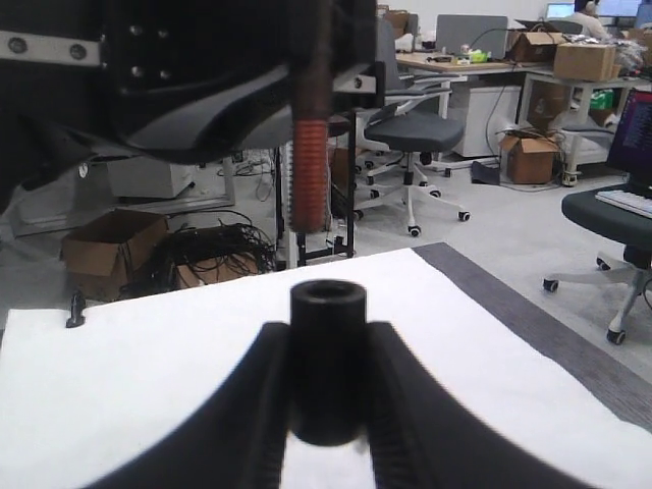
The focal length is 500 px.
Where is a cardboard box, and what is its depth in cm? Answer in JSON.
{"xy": [531, 157], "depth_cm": 326.5}
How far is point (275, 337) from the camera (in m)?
0.106
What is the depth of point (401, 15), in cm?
443.2
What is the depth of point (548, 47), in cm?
343.5
